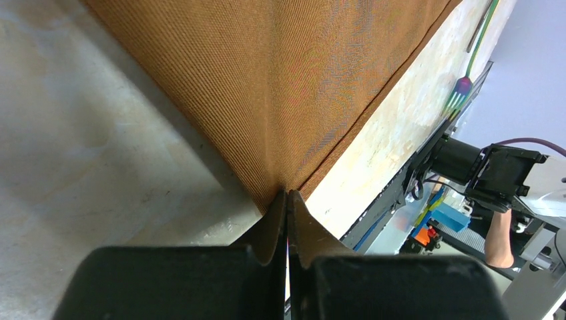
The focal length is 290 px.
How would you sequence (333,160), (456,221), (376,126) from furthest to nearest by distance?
1. (456,221)
2. (376,126)
3. (333,160)

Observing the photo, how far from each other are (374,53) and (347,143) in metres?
0.053

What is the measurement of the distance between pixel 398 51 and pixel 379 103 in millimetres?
34

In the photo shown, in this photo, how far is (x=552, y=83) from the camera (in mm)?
569

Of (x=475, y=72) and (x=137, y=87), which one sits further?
(x=475, y=72)

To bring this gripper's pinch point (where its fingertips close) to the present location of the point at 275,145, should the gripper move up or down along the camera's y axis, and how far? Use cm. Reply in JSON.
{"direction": "up", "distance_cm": 2.5}

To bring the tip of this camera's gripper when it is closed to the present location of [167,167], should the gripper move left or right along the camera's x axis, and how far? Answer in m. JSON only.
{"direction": "left", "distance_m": 0.037}

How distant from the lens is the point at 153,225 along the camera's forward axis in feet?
0.308

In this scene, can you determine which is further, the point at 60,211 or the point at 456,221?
the point at 456,221

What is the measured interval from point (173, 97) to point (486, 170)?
1.492 ft

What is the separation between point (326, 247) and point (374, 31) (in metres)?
0.120

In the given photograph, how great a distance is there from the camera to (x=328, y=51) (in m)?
0.124

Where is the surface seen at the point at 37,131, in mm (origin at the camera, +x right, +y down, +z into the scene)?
(-51, -6, 58)

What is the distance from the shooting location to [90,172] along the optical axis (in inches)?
2.76

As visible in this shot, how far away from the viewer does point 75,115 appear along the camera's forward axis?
62 millimetres

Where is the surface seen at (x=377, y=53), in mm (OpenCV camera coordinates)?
(50, -60, 161)

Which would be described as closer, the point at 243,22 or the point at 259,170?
the point at 243,22

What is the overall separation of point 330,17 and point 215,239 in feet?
0.340

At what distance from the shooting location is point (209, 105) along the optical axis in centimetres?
8.6

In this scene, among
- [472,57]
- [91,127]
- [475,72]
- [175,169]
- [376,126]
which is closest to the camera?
[91,127]

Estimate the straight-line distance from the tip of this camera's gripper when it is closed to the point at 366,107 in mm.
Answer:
80

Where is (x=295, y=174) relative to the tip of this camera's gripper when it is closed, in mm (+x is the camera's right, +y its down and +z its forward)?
(4, -12, -3)

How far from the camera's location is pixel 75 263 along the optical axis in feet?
0.256

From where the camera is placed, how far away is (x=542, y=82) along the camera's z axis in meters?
0.580

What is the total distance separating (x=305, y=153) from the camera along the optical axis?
0.479 ft

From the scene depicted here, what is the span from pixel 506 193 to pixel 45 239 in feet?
1.511

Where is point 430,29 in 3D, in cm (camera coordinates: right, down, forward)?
(10.3, -9.5, 20.7)
